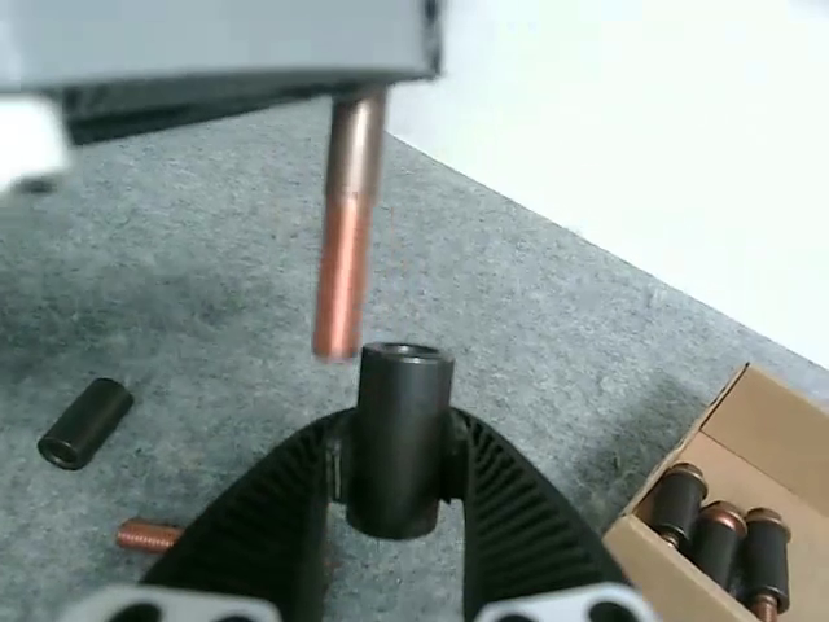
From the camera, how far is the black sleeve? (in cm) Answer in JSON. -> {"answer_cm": 11.4}
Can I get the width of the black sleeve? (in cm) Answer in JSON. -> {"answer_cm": 2.1}
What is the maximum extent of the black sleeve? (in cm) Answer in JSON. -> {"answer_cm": 3.9}
